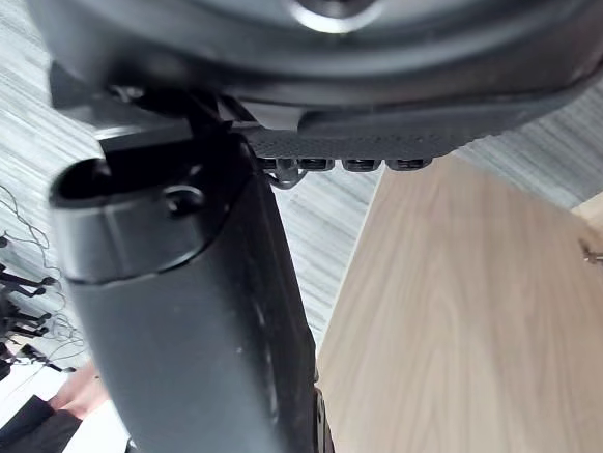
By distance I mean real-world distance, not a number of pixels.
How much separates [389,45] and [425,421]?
10.27 inches

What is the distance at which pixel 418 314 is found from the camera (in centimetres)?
28.2

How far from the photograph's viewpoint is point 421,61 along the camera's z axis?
4.2cm

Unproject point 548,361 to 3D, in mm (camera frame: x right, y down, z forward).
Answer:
(246, 134, 297)

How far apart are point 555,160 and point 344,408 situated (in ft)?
2.191

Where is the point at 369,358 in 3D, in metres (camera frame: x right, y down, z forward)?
(0.053, 0.104, 0.240)

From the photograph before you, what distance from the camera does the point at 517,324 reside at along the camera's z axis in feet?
1.028

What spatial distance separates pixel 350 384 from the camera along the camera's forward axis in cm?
22.3

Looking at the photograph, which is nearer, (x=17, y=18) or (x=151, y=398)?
(x=151, y=398)

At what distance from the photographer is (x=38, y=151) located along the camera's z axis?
1.192m

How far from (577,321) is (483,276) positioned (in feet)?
0.418

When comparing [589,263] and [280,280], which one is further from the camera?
[589,263]

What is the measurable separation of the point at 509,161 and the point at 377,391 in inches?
24.18

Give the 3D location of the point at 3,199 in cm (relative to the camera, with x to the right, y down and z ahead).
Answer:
(-136.8, -12.2, 148.6)

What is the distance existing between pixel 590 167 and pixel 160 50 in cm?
80.4

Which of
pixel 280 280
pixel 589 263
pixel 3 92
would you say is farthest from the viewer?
pixel 3 92

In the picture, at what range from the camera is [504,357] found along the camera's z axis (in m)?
0.282

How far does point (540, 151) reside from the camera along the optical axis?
0.607m

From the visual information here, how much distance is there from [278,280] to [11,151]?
64.89 inches

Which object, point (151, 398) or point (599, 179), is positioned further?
point (599, 179)

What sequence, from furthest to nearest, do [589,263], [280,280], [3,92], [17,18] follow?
[3,92] > [17,18] > [589,263] > [280,280]

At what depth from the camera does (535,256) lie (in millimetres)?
399

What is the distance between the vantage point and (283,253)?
6.4 centimetres
